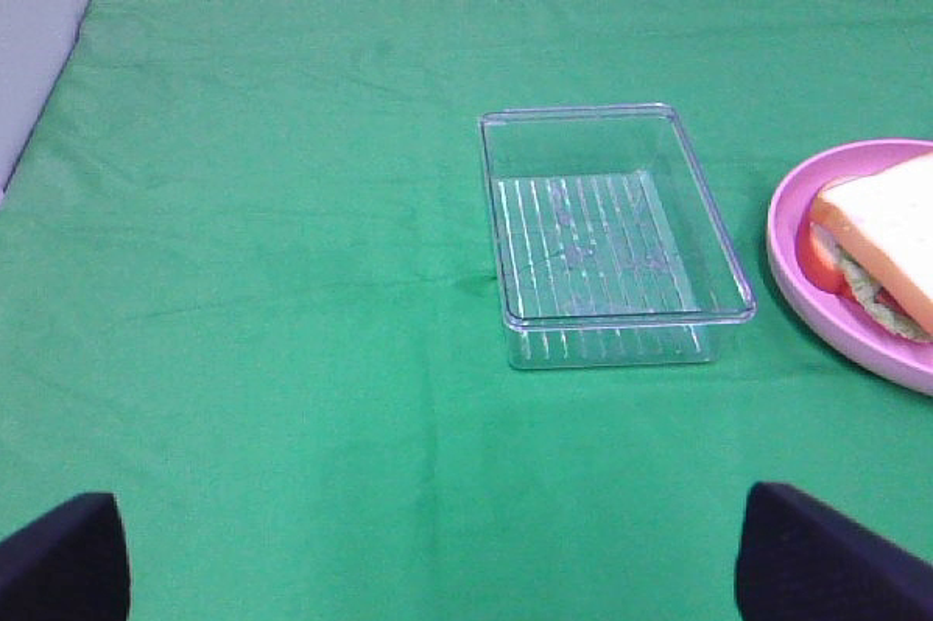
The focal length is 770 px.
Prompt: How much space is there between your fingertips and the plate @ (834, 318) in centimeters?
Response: Approximately 39.0 cm

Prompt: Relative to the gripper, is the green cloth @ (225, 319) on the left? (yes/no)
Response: Yes

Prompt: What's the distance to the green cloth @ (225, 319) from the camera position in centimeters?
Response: Approximately 47.3 cm

